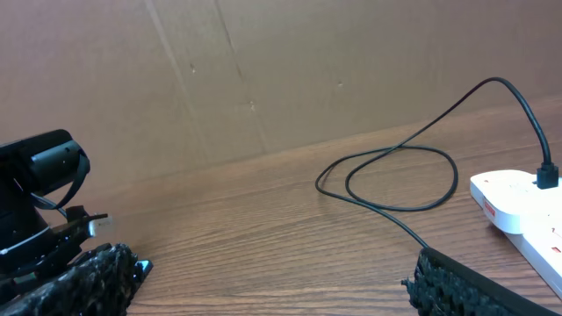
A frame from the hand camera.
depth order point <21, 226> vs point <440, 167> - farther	Point <440, 167>.
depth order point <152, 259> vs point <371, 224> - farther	Point <152, 259>.
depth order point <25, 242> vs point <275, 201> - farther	Point <275, 201>.
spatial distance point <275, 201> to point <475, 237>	27 cm.
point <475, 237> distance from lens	29 cm.
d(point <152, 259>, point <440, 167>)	45 cm.
